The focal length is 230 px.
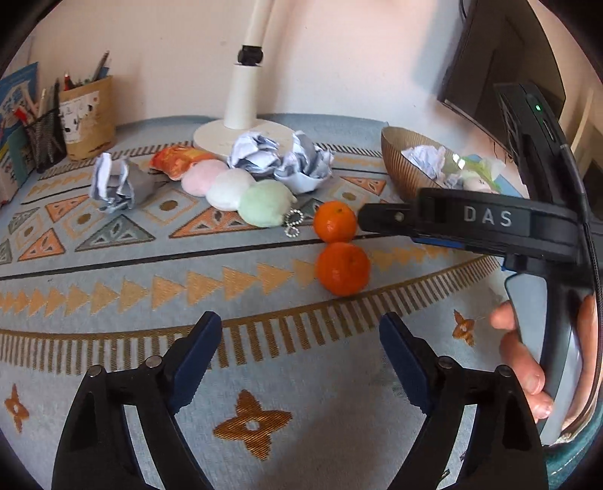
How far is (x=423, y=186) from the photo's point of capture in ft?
0.690

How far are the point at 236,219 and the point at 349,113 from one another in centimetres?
36.8

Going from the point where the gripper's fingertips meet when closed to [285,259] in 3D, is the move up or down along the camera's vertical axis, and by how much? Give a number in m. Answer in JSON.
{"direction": "up", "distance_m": 0.029}

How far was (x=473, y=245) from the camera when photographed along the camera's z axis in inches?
3.07

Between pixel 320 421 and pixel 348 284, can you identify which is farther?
pixel 348 284

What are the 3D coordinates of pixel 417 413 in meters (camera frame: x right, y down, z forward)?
(0.083, 0.113, 0.117)

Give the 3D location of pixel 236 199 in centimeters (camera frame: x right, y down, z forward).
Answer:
(-5.2, -4.3, 18.4)

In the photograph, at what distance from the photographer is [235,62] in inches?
10.70

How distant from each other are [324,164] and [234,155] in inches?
3.45

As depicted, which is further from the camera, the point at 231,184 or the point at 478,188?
the point at 478,188

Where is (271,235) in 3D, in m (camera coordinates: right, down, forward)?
(-0.024, -0.014, 0.198)

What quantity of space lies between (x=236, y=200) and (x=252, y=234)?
0.103 feet

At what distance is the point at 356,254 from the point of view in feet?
0.531

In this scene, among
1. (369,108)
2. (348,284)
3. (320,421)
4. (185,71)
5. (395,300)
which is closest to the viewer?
(320,421)

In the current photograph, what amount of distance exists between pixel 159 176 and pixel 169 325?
179 millimetres

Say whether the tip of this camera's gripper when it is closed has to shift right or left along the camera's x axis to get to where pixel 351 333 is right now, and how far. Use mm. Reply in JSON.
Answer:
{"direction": "right", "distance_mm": 37}

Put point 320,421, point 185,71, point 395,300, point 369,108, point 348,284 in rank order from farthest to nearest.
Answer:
point 369,108 → point 185,71 → point 395,300 → point 348,284 → point 320,421

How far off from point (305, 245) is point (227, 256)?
6.6 centimetres

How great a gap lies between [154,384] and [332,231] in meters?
0.163

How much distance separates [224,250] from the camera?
175 mm

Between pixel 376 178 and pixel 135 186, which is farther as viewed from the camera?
pixel 376 178

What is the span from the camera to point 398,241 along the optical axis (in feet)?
0.762

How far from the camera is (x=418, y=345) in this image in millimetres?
78

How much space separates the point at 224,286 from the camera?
15.5 centimetres

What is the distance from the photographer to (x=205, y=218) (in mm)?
193

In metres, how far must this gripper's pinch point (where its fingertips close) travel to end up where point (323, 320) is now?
0.032

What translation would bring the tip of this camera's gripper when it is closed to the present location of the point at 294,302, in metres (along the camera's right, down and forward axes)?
(-0.003, 0.001, 0.029)
